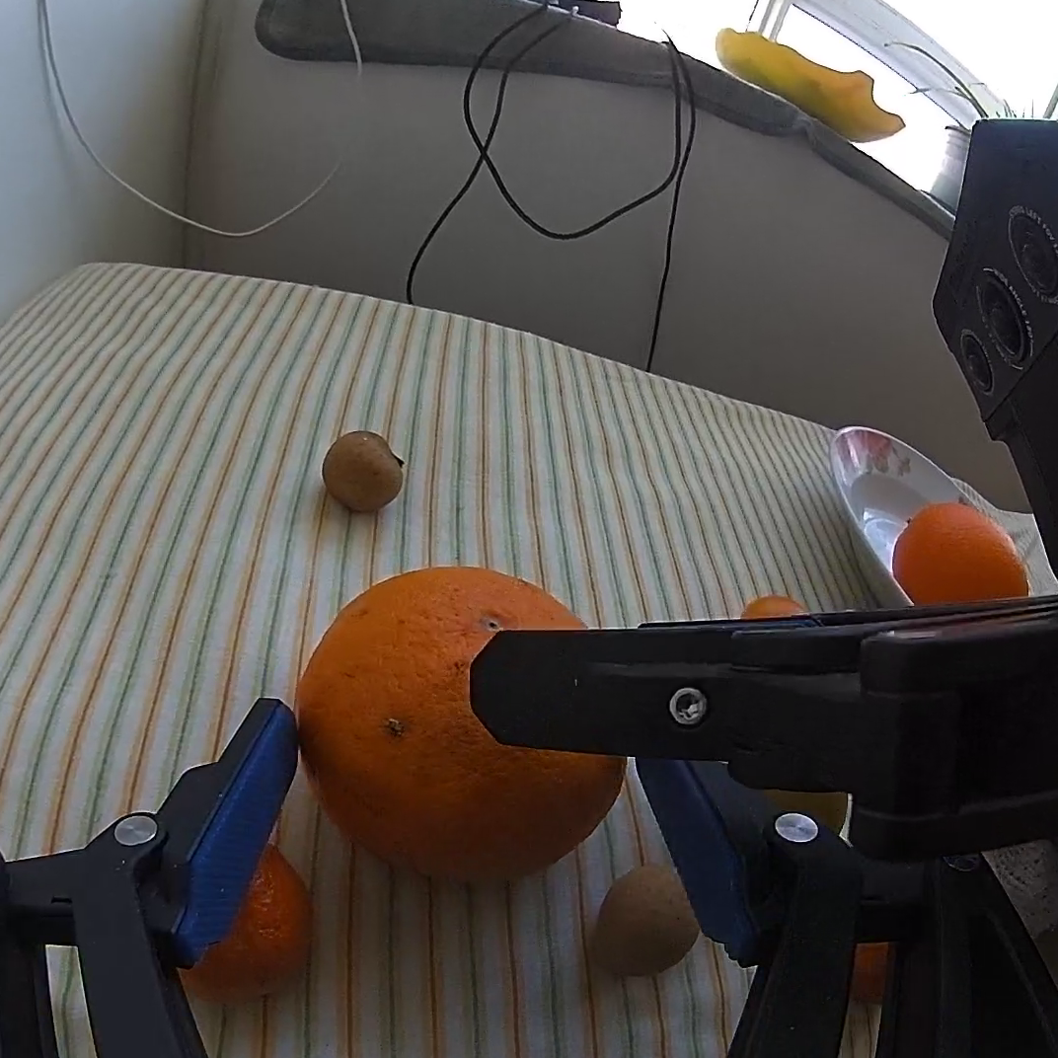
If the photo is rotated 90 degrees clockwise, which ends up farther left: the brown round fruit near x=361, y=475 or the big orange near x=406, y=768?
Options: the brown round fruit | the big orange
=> the big orange
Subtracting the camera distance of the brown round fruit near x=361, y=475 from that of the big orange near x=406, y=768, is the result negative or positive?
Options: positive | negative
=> negative
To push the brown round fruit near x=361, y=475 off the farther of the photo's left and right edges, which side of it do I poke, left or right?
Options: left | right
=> left
